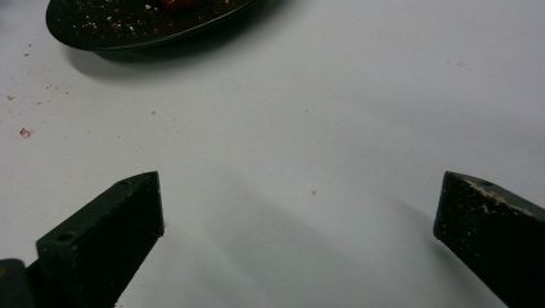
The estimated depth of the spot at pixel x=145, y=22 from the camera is 20.4cm.
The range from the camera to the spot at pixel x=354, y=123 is 13.5cm.
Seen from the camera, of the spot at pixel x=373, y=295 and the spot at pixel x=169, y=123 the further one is the spot at pixel x=169, y=123.
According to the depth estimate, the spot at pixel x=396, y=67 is 15.0cm from the camera.
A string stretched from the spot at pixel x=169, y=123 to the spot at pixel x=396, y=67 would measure 12.9cm.
